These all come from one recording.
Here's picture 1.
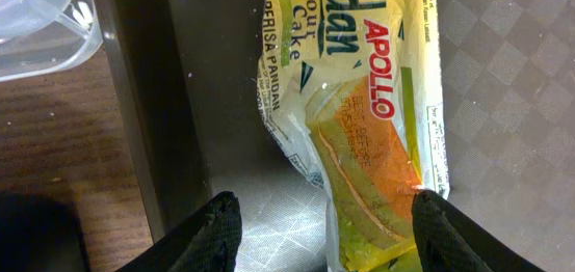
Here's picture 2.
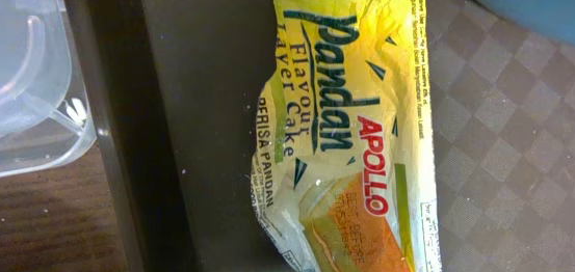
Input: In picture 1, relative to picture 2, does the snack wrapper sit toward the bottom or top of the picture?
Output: top
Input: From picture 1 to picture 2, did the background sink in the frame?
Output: yes
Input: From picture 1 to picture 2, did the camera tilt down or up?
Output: up
